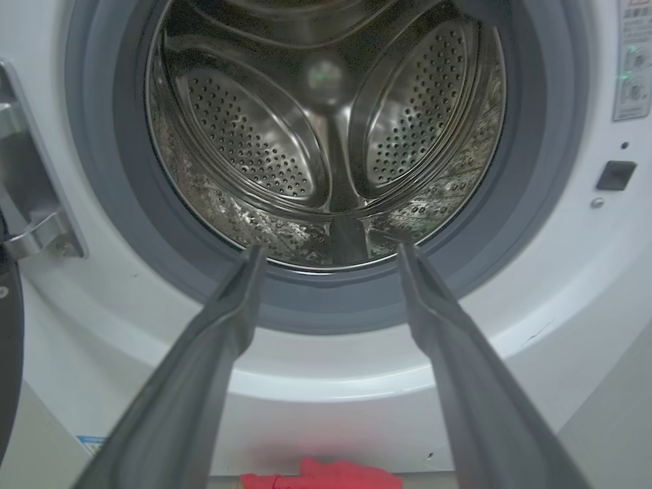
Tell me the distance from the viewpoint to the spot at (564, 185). 23.5 cm
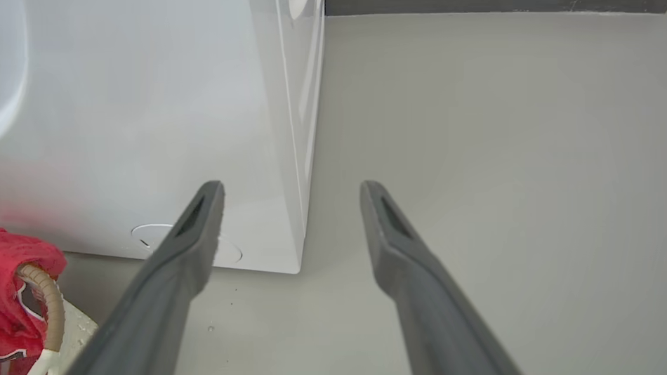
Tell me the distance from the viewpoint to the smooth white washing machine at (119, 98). 17.0 cm
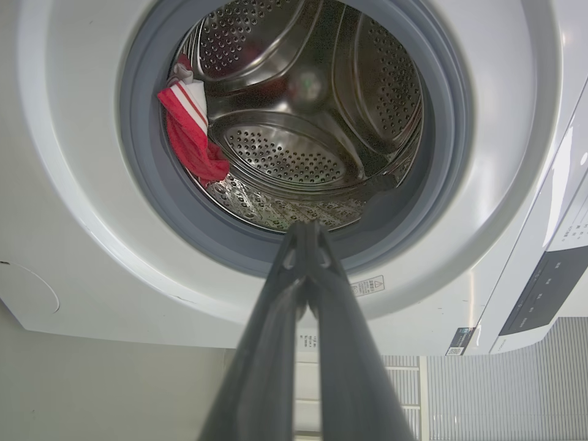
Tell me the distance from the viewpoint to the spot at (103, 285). 41.4 cm
